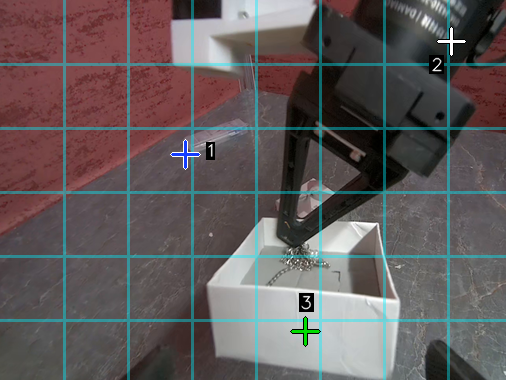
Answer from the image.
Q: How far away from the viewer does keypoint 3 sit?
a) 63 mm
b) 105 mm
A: b
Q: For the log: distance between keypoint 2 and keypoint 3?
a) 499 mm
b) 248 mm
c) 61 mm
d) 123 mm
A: d
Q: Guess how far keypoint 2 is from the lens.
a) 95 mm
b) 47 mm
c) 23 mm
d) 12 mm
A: a
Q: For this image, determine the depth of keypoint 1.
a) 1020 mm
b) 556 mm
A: b
